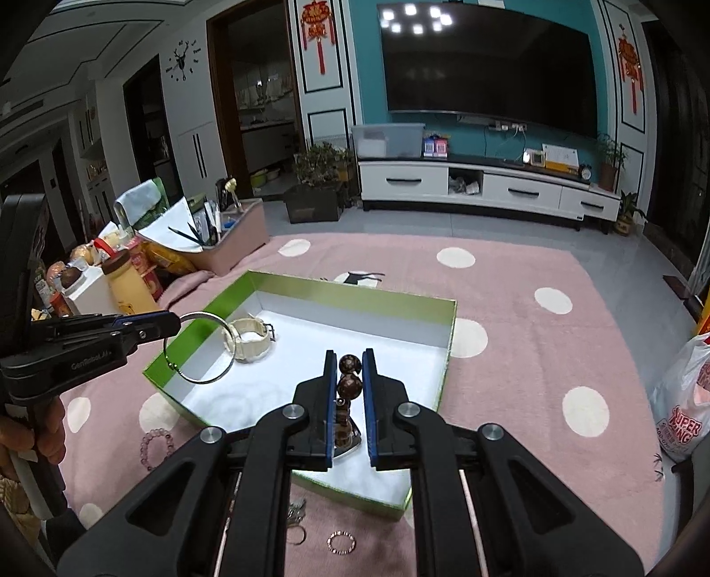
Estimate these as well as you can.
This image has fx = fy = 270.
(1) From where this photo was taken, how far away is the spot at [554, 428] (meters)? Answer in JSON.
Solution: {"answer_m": 0.19}
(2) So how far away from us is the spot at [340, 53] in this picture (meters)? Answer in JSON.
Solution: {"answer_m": 1.48}
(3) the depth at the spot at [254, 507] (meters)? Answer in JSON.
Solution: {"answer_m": 0.04}
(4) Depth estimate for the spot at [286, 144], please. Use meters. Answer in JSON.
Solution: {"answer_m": 3.42}
